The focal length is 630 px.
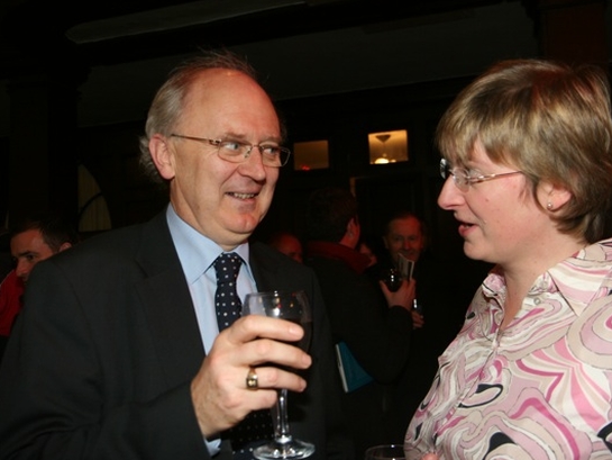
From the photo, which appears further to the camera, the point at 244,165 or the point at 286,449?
the point at 244,165

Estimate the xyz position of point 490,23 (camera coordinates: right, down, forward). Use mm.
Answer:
(1647, -1847, 5569)

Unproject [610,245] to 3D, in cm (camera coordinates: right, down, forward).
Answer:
(70, 4, 143)

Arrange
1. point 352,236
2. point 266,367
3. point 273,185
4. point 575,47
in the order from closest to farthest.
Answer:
1. point 266,367
2. point 273,185
3. point 352,236
4. point 575,47

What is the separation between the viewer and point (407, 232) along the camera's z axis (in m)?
4.24

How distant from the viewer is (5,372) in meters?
1.36

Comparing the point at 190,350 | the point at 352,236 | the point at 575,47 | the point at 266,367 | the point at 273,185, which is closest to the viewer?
the point at 266,367

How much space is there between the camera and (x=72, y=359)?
1.33 meters

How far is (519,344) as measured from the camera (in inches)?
54.1

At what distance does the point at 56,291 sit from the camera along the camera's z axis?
138 cm

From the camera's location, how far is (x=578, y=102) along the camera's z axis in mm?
1395

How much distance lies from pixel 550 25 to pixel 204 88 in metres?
3.00

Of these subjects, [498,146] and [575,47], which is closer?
[498,146]

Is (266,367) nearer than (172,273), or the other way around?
(266,367)

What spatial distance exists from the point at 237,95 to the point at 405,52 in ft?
16.2

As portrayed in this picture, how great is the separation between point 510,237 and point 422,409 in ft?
1.63

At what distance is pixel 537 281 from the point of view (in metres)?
1.42

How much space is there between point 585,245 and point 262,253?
892mm

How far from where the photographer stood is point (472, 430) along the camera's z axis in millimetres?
1331

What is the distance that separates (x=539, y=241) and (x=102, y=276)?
1.02 m

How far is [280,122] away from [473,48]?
4800mm

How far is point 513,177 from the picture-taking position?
4.69 ft

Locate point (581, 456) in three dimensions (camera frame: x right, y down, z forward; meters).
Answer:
(0.54, 0.44, 1.21)
